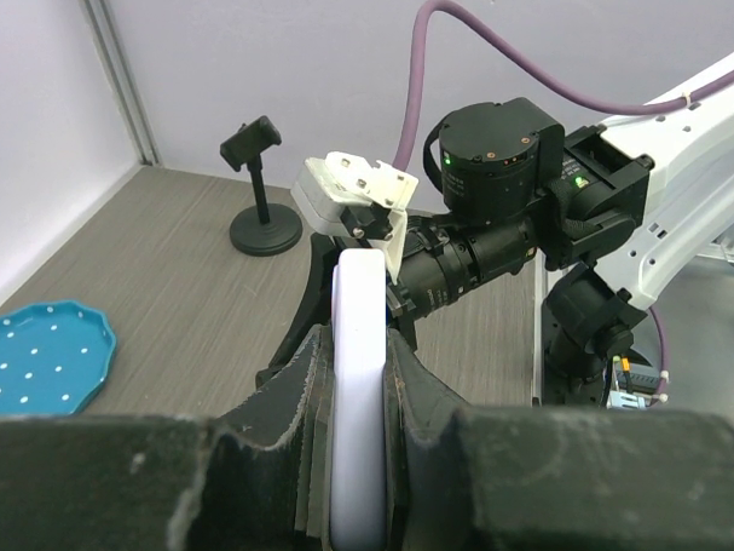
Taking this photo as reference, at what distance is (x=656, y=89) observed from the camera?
62.6 cm

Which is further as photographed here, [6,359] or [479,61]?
[479,61]

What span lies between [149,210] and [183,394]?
37.1cm

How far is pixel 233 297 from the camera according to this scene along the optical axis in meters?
0.652

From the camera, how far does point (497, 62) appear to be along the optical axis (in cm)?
64.8

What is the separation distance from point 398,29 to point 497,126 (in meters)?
0.457

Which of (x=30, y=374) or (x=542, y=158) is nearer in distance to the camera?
(x=542, y=158)

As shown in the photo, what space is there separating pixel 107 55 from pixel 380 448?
88.2cm

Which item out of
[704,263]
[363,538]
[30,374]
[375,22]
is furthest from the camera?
[704,263]

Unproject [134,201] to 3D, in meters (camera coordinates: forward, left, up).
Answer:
(0.798, 0.392, 0.124)

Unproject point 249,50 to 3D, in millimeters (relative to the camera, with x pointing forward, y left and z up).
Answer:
(722, 179, 343)

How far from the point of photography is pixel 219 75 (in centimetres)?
76.4

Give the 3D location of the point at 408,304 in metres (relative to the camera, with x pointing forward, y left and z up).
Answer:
(0.277, -0.024, -0.017)

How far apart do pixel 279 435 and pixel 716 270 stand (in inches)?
32.45

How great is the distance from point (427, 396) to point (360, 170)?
0.183 m

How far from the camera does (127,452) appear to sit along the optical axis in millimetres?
32

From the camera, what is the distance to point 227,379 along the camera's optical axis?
1.841 ft

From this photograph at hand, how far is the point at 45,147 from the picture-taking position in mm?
702

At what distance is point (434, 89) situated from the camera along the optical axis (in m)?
0.698

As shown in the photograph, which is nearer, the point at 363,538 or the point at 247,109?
the point at 363,538

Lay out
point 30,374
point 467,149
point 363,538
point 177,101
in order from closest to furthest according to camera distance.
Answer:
1. point 363,538
2. point 467,149
3. point 30,374
4. point 177,101

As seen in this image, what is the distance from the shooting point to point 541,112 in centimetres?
27.2

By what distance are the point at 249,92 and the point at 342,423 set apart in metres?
0.768
